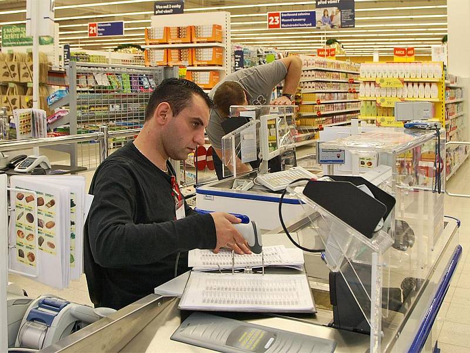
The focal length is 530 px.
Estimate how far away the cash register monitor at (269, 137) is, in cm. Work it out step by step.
Endpoints: (268, 114), (269, 159)
Real span ≈ 31.7 cm
Span in the image = √((269 − 268)² + (159 − 114)²) = 45 px
Depth = focal length × real span / span in the image = 530 × 31.7 / 45 = 373.4 cm
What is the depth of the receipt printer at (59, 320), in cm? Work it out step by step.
Endpoints: (22, 350), (105, 307)
Real span ≈ 27.5 cm
Span in the image = √((105 − 22)² + (350 − 307)²) = 93 px
Depth = focal length × real span / span in the image = 530 × 27.5 / 93 = 156.7 cm
